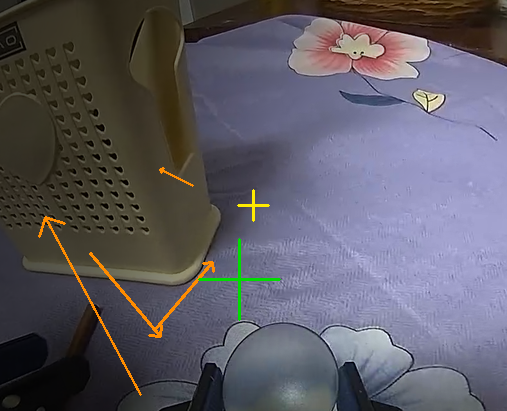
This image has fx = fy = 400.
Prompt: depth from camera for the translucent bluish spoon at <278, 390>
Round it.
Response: 0.12 meters.

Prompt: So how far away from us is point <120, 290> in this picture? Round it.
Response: 0.21 meters.

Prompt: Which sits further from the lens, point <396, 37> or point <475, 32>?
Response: Point <475, 32>.

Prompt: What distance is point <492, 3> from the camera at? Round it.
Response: 0.53 meters.

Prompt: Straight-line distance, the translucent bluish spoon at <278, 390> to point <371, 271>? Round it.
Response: 0.09 meters.

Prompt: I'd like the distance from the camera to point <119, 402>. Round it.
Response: 0.15 meters.

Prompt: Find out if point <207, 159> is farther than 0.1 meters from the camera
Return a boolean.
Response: True

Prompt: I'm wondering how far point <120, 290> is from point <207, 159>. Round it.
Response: 0.12 meters.

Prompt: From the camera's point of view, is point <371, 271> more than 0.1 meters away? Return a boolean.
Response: True

